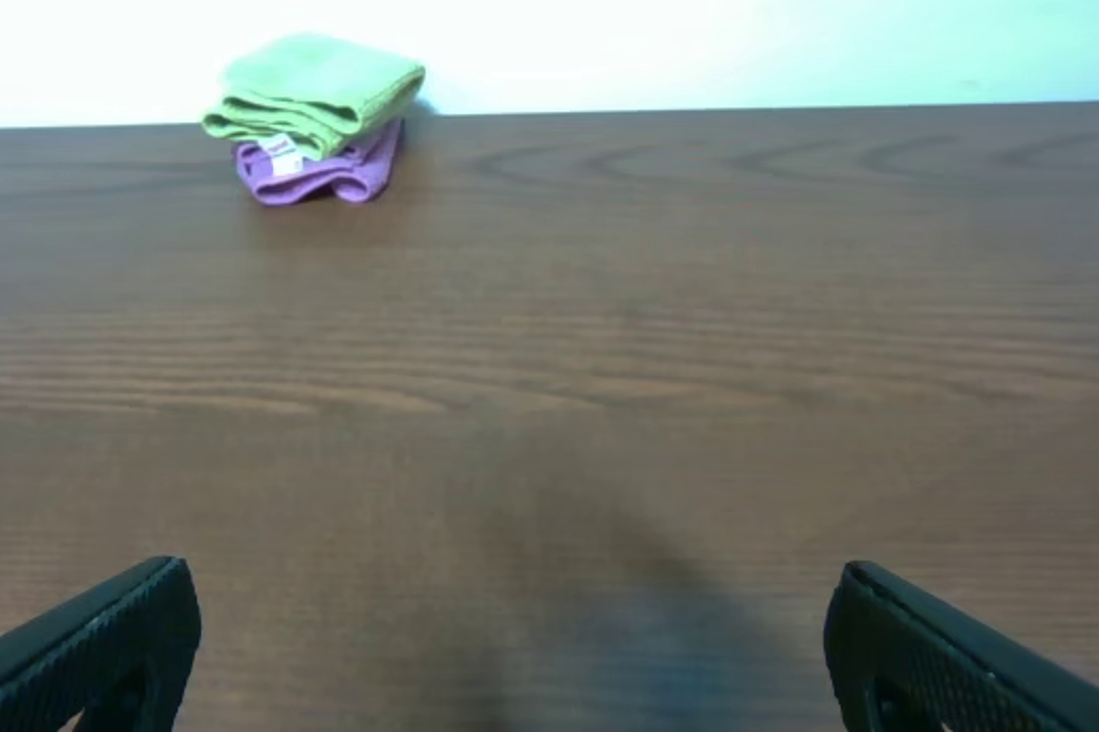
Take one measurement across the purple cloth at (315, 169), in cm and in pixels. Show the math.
Physical span: about 10.4 cm
Edge pixels: (244, 181), (393, 158)
Span in the image = sqrt((393 - 244)^2 + (181 - 158)^2) = 151 px
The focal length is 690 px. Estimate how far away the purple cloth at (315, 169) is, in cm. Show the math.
Distance = focal length * physical span / span in the image = 690 * 10.4 / 151 = 47.5 cm
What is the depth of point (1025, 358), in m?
0.341
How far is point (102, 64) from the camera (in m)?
0.592
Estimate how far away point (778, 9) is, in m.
0.563
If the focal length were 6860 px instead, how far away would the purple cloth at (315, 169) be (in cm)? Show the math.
Distance = focal length * physical span / span in the image = 6860 * 10.4 / 151 = 472.5 cm
